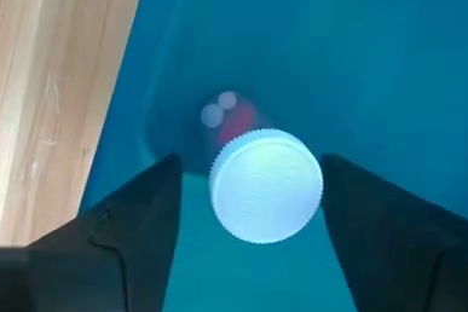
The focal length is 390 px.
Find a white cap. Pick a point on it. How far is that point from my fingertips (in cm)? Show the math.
Where the fingertips would meet: pixel (254, 168), depth ≈ 10.9 cm
White cap: pixel (265, 173), depth ≈ 8.7 cm
Forward = object depth - fingertip depth = 8.7 - 10.9 = -2.2 cm
Right of the fingertips ≈ 0.0 cm
Down from the fingertips ≈ -0.3 cm
Distance = √(forward² + right² + down²) = √((-2.2)² + 0.0² + (-0.3)²) = 2.2 cm
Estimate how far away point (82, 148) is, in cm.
14.7
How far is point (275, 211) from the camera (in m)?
0.09
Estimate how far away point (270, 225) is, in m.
0.09
